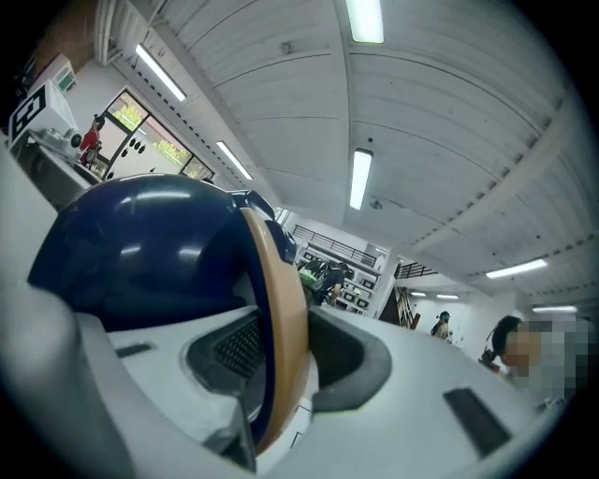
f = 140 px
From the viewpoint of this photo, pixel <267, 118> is 5.4 ft away.
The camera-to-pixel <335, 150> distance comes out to 5.6 ft.
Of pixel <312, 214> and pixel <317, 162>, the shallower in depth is pixel <317, 162>.
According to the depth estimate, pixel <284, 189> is 11.5 ft from the camera.
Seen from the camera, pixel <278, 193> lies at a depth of 12.2 ft.
